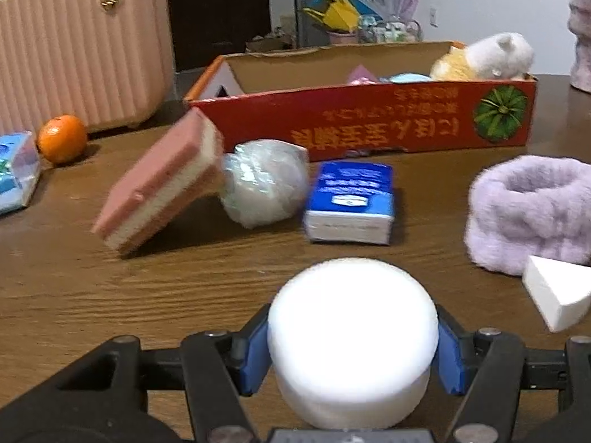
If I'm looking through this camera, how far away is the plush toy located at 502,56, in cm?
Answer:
37 cm
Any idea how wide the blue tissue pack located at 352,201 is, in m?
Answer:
0.05 m
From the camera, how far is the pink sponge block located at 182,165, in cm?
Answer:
24 cm
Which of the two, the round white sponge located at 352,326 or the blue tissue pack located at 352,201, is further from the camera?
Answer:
the blue tissue pack
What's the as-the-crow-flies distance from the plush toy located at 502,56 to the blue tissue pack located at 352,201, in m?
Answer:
0.23 m
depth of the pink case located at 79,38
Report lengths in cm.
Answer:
41 cm
